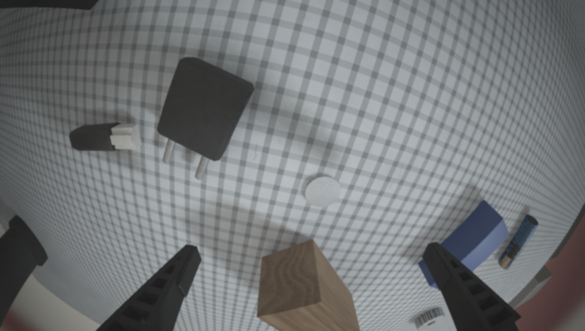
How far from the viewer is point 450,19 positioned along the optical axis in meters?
0.076

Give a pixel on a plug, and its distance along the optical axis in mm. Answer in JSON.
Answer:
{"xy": [105, 137], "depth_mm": 85}

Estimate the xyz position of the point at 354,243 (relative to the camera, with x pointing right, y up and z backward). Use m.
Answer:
(0.042, -0.052, -0.138)

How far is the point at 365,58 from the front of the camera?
8.8 centimetres

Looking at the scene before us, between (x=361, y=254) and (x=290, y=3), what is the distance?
155mm

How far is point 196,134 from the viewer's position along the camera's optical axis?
0.087m

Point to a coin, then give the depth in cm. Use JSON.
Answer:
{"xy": [322, 191], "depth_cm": 11.6}

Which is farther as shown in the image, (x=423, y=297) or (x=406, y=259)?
(x=423, y=297)

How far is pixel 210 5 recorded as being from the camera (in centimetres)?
7.5

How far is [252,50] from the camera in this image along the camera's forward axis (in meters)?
0.086

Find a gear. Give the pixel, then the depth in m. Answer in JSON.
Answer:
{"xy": [428, 318], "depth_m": 0.202}

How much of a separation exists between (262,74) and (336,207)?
0.081 meters

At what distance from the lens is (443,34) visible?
8.0cm

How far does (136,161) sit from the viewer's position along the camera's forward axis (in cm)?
10.7

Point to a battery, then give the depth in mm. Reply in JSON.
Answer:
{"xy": [518, 242], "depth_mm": 146}

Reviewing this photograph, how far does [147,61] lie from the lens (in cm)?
8.4

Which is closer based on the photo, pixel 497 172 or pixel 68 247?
pixel 497 172

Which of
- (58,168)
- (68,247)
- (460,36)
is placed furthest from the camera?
(68,247)

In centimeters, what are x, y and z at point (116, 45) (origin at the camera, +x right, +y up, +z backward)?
(-9.1, 6.2, -7.8)

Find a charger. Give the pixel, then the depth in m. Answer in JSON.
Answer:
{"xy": [202, 110], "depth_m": 0.082}

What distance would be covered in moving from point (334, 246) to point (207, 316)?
0.169 meters

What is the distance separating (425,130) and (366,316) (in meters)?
0.207

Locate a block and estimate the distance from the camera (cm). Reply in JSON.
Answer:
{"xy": [303, 292], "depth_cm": 10.2}
